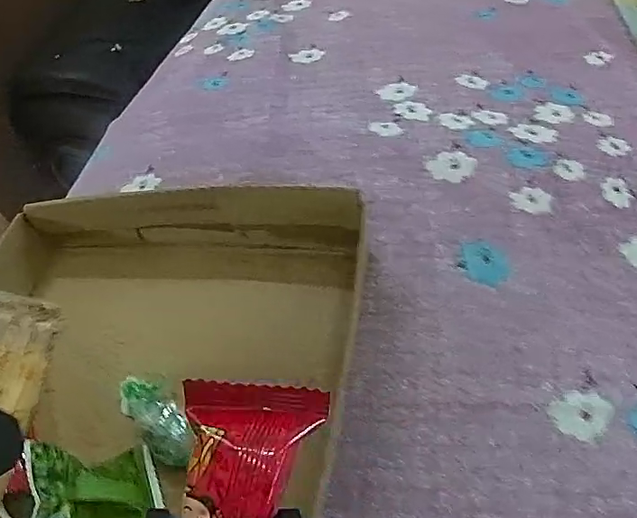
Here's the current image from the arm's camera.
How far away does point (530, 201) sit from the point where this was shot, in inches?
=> 10.8 inches
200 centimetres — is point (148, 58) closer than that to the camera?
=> yep
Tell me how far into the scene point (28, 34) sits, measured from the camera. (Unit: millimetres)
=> 1181 millimetres
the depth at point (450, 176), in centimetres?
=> 29.7 centimetres
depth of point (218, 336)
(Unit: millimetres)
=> 256 millimetres
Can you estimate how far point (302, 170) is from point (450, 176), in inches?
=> 3.3 inches
